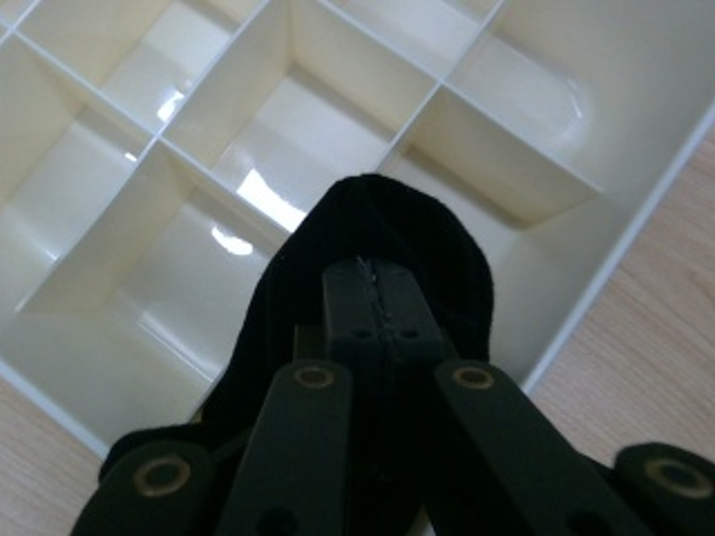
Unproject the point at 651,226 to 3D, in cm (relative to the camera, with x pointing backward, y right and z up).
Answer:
(-19.8, 11.4, 1.6)

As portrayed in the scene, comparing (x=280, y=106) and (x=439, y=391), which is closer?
(x=439, y=391)

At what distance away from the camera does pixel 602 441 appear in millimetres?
186

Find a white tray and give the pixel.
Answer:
(633, 237)

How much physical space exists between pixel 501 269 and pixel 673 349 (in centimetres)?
7.1

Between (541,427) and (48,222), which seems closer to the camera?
(541,427)

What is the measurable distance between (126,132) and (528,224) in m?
0.16

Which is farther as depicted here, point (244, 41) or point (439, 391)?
point (244, 41)

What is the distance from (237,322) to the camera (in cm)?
18.2

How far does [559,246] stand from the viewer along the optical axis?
0.16 m

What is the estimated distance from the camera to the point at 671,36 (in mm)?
158

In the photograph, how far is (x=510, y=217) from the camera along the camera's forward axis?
0.19 metres

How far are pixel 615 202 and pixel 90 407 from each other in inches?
5.75

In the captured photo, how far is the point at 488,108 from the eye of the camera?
0.20m

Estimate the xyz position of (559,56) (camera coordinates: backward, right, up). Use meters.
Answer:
(-0.197, 0.079, 0.083)

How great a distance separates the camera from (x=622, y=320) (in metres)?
0.19

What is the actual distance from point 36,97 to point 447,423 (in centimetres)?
17.9

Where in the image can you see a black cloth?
(374,235)

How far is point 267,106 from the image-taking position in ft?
0.63
